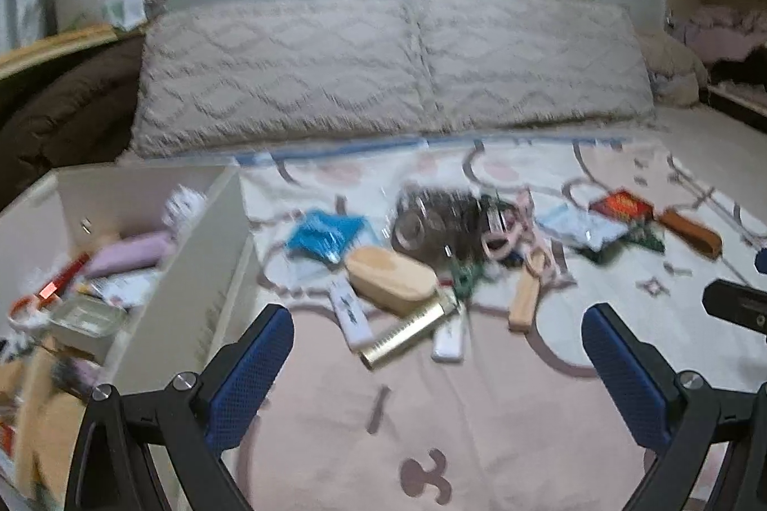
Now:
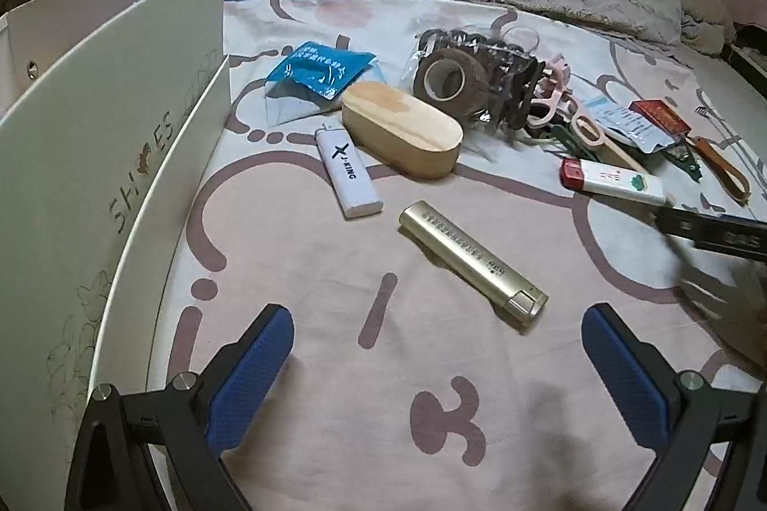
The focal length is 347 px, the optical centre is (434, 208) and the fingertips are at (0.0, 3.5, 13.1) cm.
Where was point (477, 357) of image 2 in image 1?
[446, 435]
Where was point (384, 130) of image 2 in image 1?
[377, 286]
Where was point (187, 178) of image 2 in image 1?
[237, 328]
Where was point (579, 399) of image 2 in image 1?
[528, 459]
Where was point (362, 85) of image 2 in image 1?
[359, 250]
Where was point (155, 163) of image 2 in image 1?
[216, 321]
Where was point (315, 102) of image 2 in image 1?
[324, 262]
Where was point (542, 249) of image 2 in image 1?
[499, 353]
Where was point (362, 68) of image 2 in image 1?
[358, 230]
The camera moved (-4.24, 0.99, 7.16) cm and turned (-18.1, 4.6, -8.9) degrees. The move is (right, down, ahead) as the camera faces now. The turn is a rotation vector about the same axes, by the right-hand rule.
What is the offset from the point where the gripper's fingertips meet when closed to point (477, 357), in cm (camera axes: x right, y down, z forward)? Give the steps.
Match in image 1: (446, 435)
Lens distortion: too large to triangulate
Estimated depth ≈ 13.5 cm
Right of the camera ≈ 1.8 cm
Down from the camera ≈ 6.2 cm
Offset = (right, down, depth) - fingertips = (1.8, 6.2, 13.5) - (0.0, 3.5, 13.1) = (1.8, 2.7, 0.4) cm
Between the fingers? no
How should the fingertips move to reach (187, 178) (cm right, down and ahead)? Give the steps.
Match in image 1: (237, 328)
Lens distortion: too large to triangulate
Estimated depth ≈ 14.8 cm
Right of the camera ≈ -12.9 cm
Down from the camera ≈ -1.6 cm
Offset = (right, down, depth) - fingertips = (-12.9, -1.6, 14.8) - (0.0, 3.5, 13.1) = (-12.9, -5.1, 1.7) cm
Between the fingers? no
